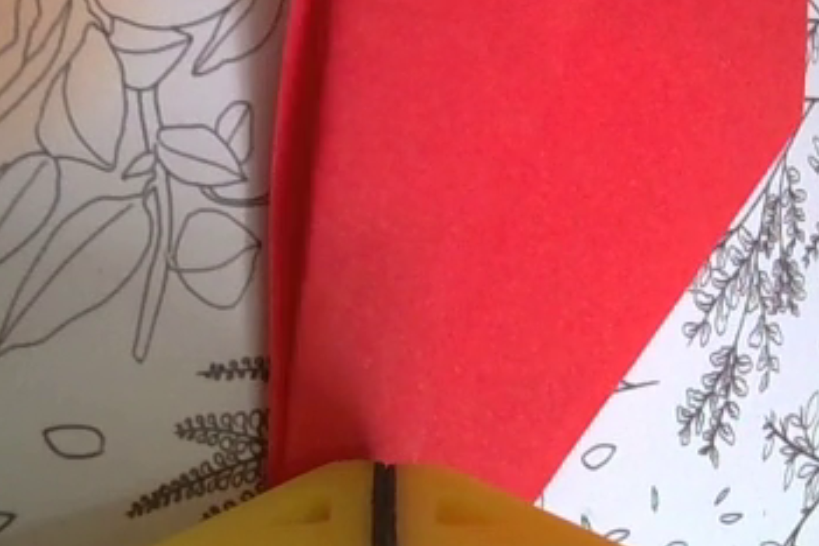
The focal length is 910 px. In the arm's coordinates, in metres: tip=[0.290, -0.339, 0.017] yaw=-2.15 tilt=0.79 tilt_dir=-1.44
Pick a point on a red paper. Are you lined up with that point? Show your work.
Red paper: at (547, 52)
Where the gripper would land, going straight down: (359, 499)
Gap right in the picture ~ 0.028 m
Gap up in the picture ~ 0.050 m
Picture right, in the arm's axes = (cos(yaw), sin(yaw)) = (cos(-2.15), sin(-2.15)) = (-0.547, -0.837)
Picture up, in the arm's axes = (-sin(yaw), cos(yaw)) = (0.837, -0.547)
Move = gap right * picture right + gap up * picture up = 0.028 * (-0.547, -0.837) + 0.050 * (0.837, -0.547) = (0.027, -0.051) m
Goal = tip + move = (0.290, -0.339) + (0.027, -0.051) = (0.317, -0.390) m
Distance to move = sqrt(0.027**2 + (-0.051)**2) = 0.058 m
Lined up (within 0.02 m)? 0.058 >= 0.02, so no
